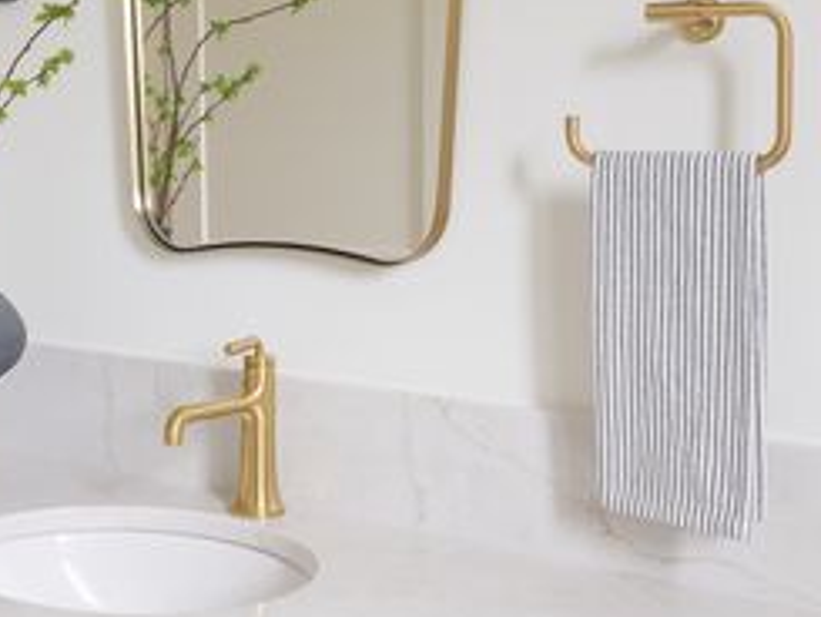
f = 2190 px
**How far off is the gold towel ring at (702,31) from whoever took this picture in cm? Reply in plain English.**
By my estimate, the gold towel ring at (702,31) is 199 cm from the camera.

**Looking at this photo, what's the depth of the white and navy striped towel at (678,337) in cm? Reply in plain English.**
The white and navy striped towel at (678,337) sits 194 cm from the camera.

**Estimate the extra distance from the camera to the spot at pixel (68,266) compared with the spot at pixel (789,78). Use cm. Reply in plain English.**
The camera's distance to the spot at pixel (68,266) is greater than its distance to the spot at pixel (789,78) by 55 cm.

